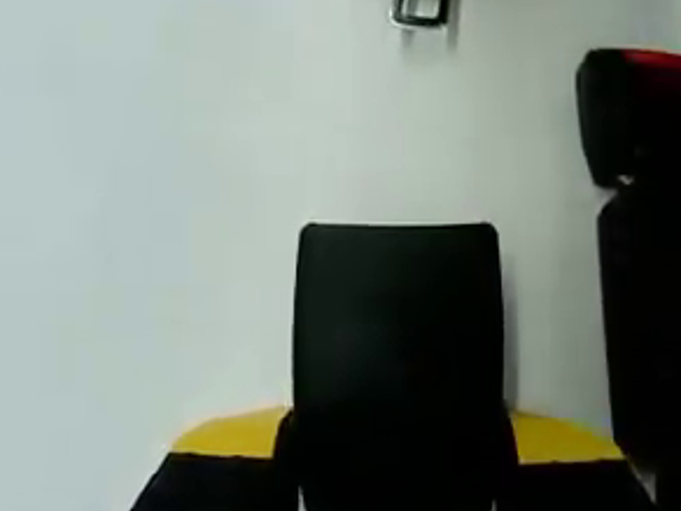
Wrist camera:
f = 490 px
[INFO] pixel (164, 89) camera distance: 19.2 centimetres
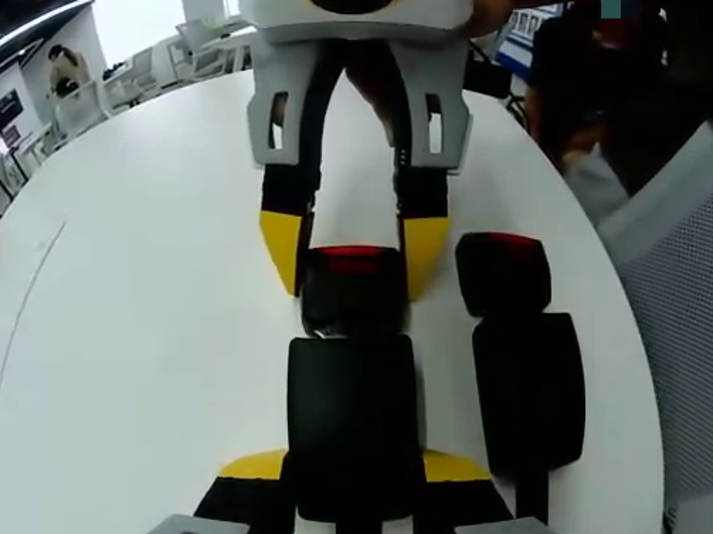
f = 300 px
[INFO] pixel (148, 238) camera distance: 19.7 centimetres
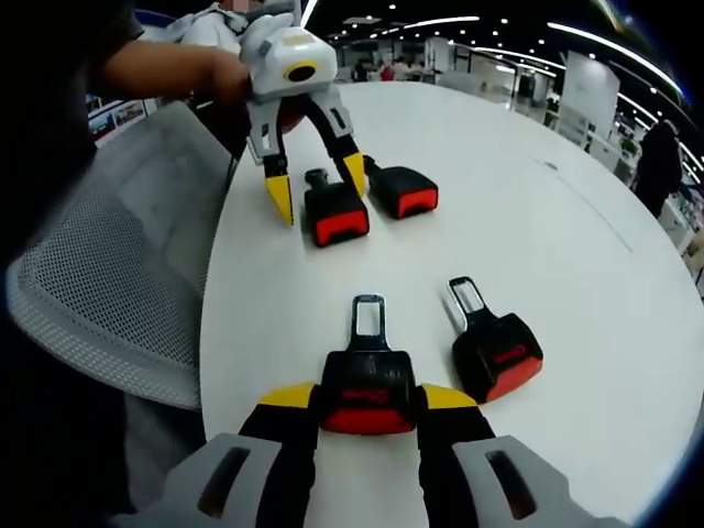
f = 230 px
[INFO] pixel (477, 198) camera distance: 24.9 centimetres
